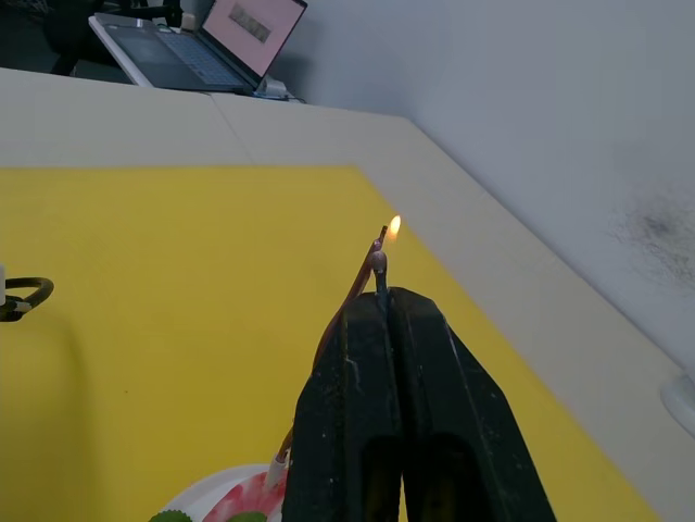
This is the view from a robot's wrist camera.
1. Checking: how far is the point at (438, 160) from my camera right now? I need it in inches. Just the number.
28.5
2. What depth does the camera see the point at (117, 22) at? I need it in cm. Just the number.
102.6
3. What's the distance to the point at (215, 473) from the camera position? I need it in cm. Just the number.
19.5
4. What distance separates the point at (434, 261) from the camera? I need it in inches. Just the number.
18.1
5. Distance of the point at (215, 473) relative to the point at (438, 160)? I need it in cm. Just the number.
63.2
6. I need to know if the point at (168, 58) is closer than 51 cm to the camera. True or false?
False
